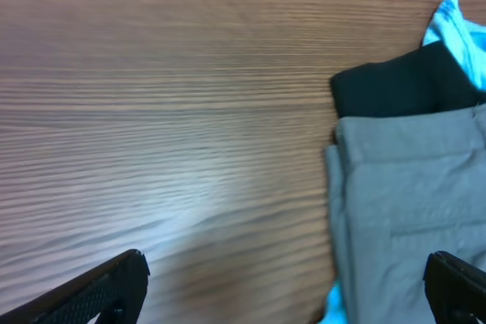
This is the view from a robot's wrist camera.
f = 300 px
Is the waistband on the left or right of the gripper as seen in the photo?
Right
Starting from the current fingertip position, how should the arm move in the gripper frame to reach the black garment at (414, 84)? Round it. Write numbers in words.
Right: thirteen centimetres, up: one centimetre, forward: twenty-three centimetres
How far forward of the tool tip is the waistband, along the tool axis? Round it. Write numbers in words.
Nineteen centimetres
